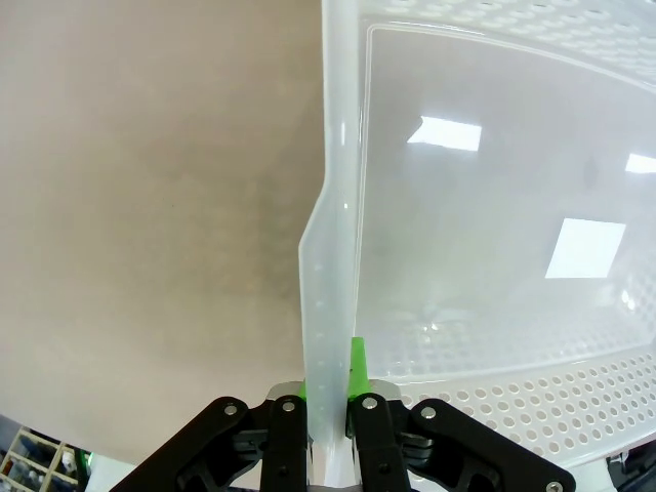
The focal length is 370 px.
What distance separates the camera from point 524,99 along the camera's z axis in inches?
5.18

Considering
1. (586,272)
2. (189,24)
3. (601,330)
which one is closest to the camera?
(189,24)

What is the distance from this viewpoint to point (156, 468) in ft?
0.23

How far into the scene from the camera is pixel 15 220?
162 millimetres

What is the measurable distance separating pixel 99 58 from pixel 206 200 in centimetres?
8.1

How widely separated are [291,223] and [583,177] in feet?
0.47

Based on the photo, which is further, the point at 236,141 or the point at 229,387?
the point at 229,387

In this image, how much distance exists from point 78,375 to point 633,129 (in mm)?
394

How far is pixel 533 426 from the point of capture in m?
0.17

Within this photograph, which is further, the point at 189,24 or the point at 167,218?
the point at 167,218

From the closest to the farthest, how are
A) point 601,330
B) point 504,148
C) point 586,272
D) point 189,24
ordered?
point 189,24 < point 504,148 < point 586,272 < point 601,330

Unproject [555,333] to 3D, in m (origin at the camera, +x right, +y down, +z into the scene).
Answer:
(0.141, 0.051, 0.197)

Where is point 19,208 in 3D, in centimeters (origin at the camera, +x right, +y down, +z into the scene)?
(-17.4, -2.4, 15.8)

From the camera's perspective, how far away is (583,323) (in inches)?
7.66

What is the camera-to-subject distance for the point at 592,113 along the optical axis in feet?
0.43

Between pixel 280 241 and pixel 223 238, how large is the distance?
0.087 ft

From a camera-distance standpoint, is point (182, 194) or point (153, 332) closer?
point (182, 194)

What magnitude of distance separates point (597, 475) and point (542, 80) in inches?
27.19

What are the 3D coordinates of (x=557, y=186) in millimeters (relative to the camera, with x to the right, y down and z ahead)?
(108, -31, 150)

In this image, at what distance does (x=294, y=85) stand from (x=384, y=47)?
37 millimetres

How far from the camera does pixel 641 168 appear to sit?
0.14 meters

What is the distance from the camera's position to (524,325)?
0.19 m

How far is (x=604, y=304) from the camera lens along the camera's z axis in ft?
0.62
